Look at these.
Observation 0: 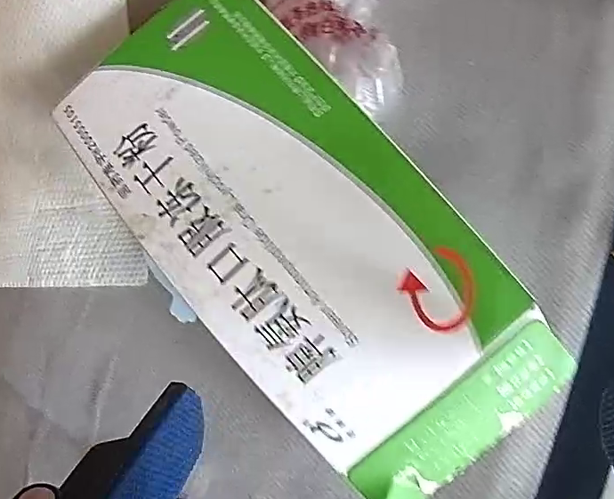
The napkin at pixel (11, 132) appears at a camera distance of 8.5 inches.
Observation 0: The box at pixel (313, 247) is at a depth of 5.6 inches.
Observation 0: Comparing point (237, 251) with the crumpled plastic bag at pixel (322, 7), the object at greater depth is the crumpled plastic bag at pixel (322, 7).
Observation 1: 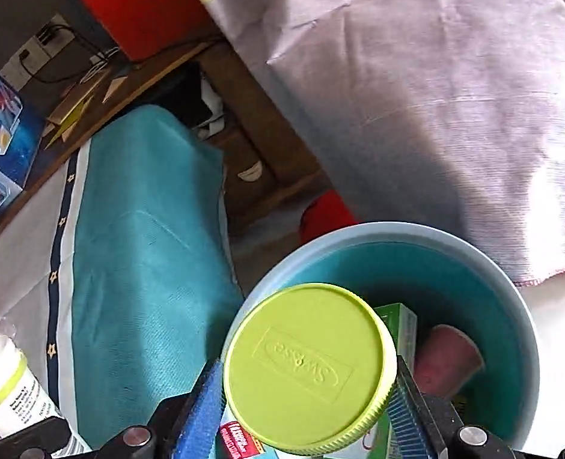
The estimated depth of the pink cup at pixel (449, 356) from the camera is 11.8 inches.
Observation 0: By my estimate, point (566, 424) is 5.8 inches from the camera.
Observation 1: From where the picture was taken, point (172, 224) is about 15.2 inches away.
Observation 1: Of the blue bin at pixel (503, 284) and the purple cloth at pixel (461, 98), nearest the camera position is the blue bin.
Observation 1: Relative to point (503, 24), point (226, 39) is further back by 8.3 inches.
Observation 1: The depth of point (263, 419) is 3.7 inches.
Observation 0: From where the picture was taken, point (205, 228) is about 5.7 inches away.
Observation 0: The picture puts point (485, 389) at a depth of 5.3 inches.
